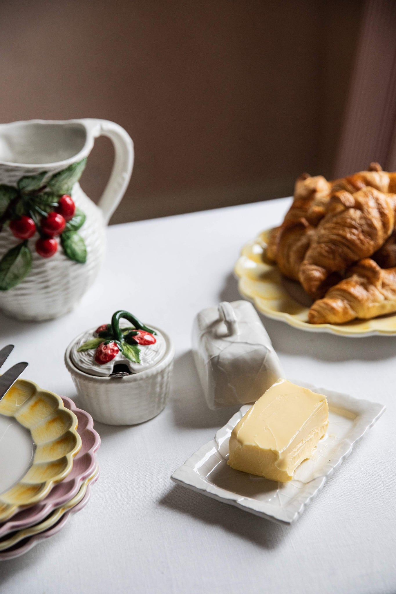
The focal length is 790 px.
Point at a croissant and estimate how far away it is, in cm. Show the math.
Location: (298, 206)
Edges: (266, 256), (320, 176)
Apparent span = √((320 − 266)² + (256 − 176)²) = 97 px
Real span ≈ 11.6 cm
Distance from the camera = focal length × real span ÷ apparent span = 790 × 11.6 ÷ 97 = 94.5 cm
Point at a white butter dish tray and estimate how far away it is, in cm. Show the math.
Location: (305, 474)
Edges: (183, 485), (384, 409)
Apparent span = √((384 − 183)² + (485 − 409)²) = 215 px
Real span ≈ 16.6 cm
Distance from the camera = focal length × real span ÷ apparent span = 790 × 16.6 ÷ 215 = 61.0 cm
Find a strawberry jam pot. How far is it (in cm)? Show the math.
Location: (121, 369)
Edges: (113, 315), (133, 424)
Apparent span = √((133 − 113)² + (424 − 315)²) = 111 px
Real span ≈ 9.3 cm
Distance from the camera = focal length × real span ÷ apparent span = 790 × 9.3 ÷ 111 = 66.2 cm
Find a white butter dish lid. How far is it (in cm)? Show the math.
Location: (233, 354)
Edges: (223, 302), (243, 403)
Apparent span = √((243 − 223)² + (403 − 302)²) = 103 px
Real span ≈ 8.9 cm
Distance from the camera = focal length × real span ÷ apparent span = 790 × 8.9 ÷ 103 = 68.3 cm
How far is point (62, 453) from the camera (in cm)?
58.2
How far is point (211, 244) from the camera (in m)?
1.016
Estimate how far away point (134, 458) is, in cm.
64.6
